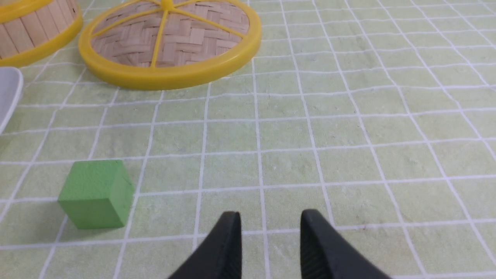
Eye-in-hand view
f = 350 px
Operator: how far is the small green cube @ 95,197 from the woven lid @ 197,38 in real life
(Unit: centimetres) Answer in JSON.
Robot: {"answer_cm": 23.5}
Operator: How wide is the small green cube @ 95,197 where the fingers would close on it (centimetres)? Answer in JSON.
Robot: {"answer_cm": 5.1}
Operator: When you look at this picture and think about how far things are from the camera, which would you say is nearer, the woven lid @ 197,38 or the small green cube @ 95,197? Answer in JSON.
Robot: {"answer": "small green cube"}
